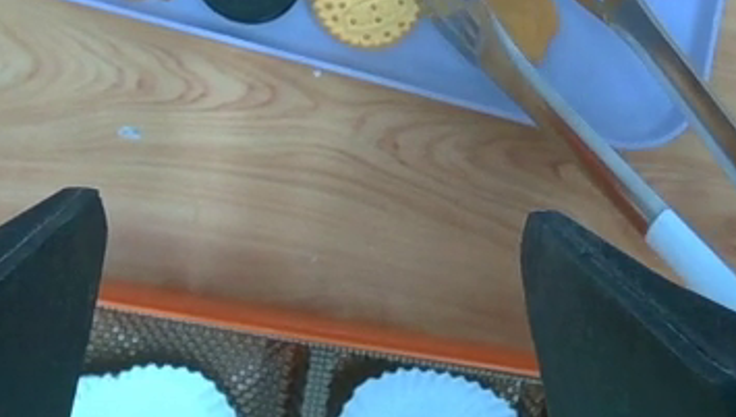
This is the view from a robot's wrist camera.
The camera is separated from the spot at pixel (x=637, y=146) by 39 centimetres.
The real-world distance between the spot at pixel (x=471, y=384) and the spot at pixel (x=691, y=324) is approximately 27 centimetres.
From the camera's viewpoint, the farther of the spot at pixel (x=471, y=384) and the spot at pixel (x=712, y=349) is the spot at pixel (x=471, y=384).
The range from the camera to the spot at pixel (x=96, y=167) is 37 centimetres.
